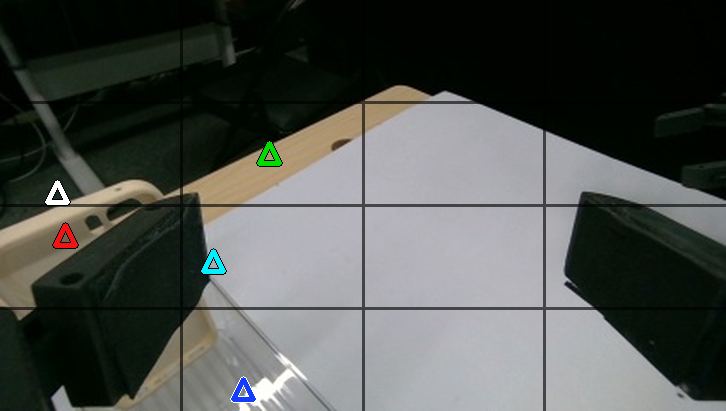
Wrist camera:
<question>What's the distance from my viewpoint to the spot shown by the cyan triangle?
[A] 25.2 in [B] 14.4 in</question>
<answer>B</answer>
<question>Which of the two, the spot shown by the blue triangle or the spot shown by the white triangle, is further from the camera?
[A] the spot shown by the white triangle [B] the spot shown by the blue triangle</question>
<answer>A</answer>
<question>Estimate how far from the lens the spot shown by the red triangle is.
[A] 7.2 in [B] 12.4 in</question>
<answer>A</answer>
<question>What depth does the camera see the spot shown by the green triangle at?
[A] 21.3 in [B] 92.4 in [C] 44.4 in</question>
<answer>A</answer>
